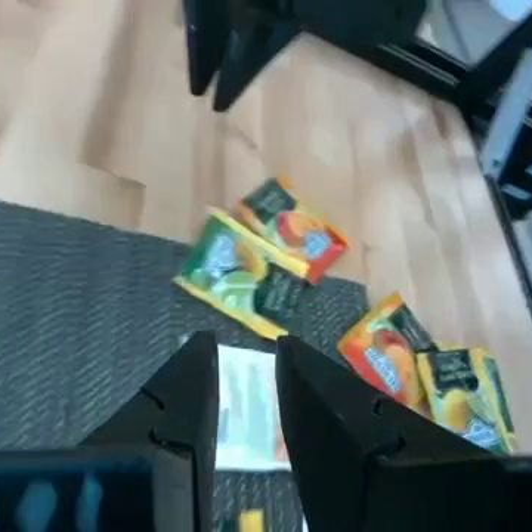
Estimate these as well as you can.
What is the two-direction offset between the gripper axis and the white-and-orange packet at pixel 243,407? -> 0.007 m right and 0.100 m down
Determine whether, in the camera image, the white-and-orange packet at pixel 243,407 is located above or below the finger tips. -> Below
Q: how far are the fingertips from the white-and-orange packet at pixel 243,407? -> Roughly 0.155 m
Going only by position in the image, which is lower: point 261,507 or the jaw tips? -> Point 261,507
